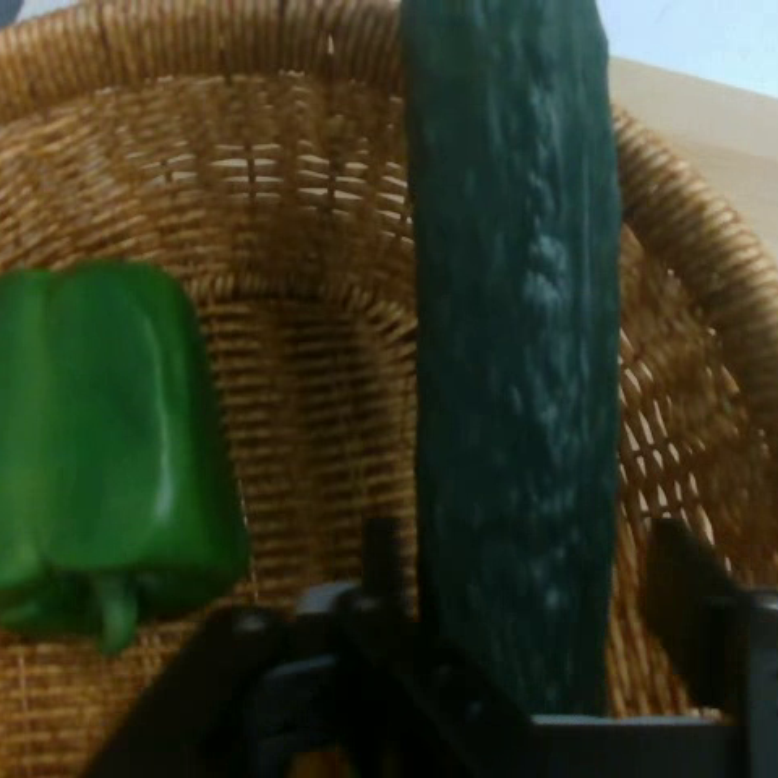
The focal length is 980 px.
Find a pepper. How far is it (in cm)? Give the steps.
Location: (70, 446)
Edges: (27, 269), (111, 652)
Size in pixels = √((111 − 27)² + (652 − 269)²) = 392 px
Physical size ≈ 9.1 cm
Depth = focal length × physical size / size in pixels = 980 × 9.1 / 392 = 22.8 cm
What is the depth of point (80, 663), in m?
0.259
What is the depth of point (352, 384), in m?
0.269
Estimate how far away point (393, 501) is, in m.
0.260
